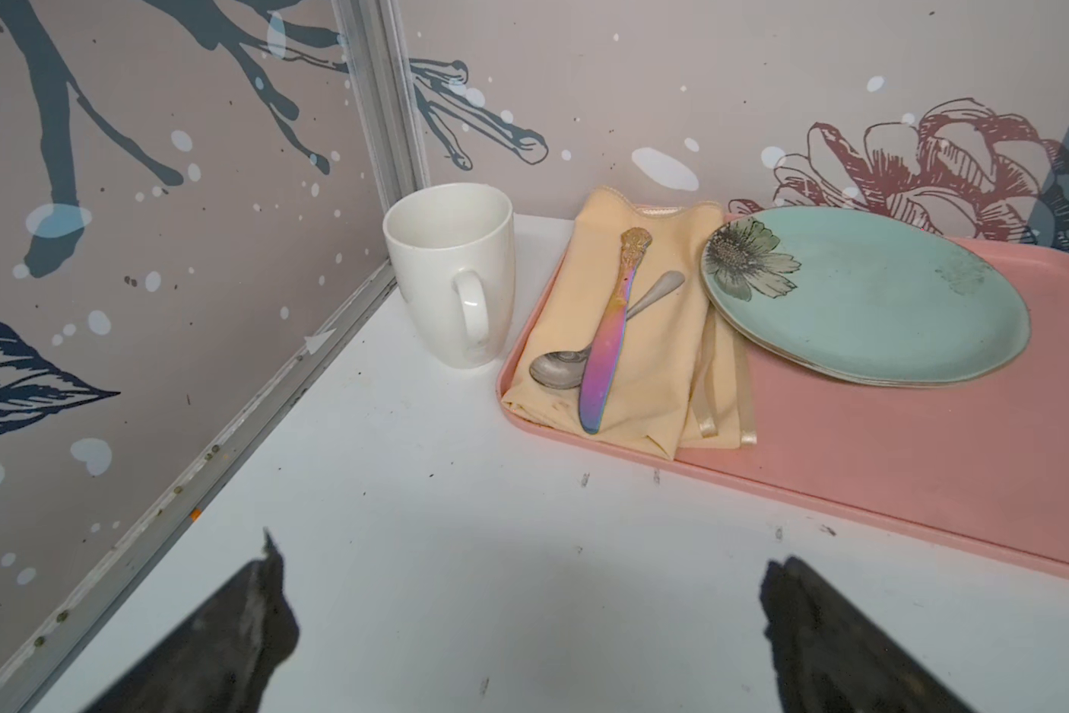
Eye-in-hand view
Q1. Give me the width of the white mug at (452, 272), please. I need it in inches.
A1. Probably around 2.8in.

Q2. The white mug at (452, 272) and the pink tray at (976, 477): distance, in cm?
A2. Roughly 29.5cm.

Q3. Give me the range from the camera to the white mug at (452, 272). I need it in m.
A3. About 0.296m.

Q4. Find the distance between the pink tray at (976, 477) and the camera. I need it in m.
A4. Roughly 0.265m from the viewpoint.

